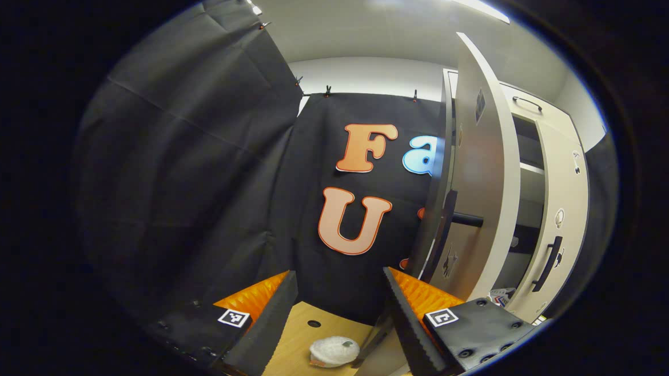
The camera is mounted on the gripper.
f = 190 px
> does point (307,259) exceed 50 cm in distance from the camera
Yes
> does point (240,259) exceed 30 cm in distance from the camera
Yes
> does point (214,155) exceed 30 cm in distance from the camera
Yes
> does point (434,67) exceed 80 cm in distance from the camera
Yes
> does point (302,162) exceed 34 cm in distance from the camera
Yes
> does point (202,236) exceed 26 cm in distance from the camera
Yes
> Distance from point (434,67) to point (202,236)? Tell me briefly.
Looks like 227.8 cm.
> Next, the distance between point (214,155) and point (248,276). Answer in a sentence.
The distance is about 59.3 cm.
